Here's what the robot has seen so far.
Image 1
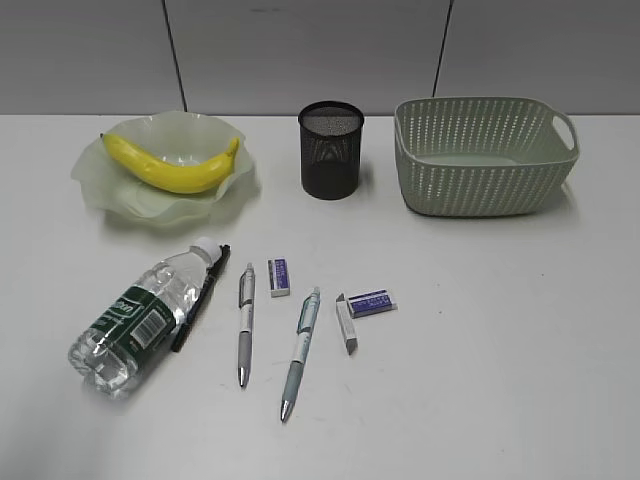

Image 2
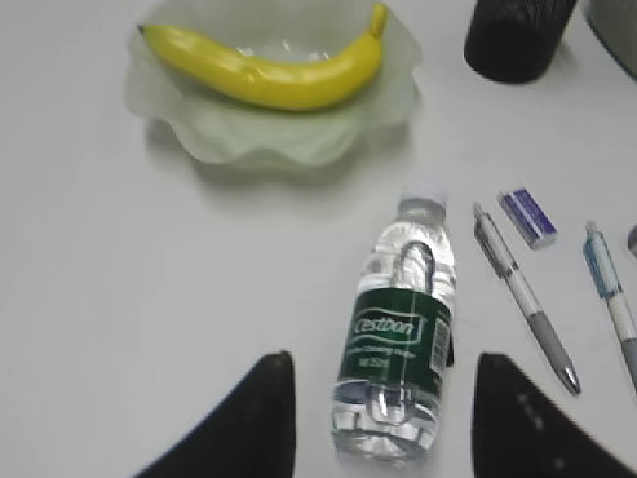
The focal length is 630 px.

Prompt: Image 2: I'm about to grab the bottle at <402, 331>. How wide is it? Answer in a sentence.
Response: The breadth of the bottle at <402, 331> is about 5.8 cm.

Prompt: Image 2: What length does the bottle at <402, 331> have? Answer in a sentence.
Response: The overall length of the bottle at <402, 331> works out to 16.4 cm.

